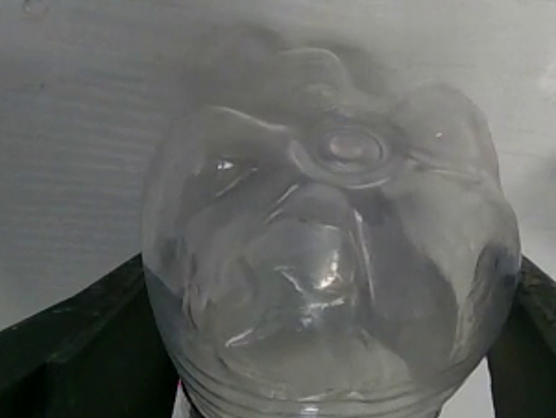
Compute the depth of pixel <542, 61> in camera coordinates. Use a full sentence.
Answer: From the viewpoint of this photo, pixel <542, 61> is 15.8 centimeters away.
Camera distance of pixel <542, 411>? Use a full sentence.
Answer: In camera coordinates, pixel <542, 411> has a depth of 9.7 centimeters.
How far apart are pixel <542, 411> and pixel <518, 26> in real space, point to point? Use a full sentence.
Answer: Pixel <518, 26> lies at a distance from pixel <542, 411> of about 8.8 centimeters.
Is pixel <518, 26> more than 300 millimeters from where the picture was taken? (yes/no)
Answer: No.
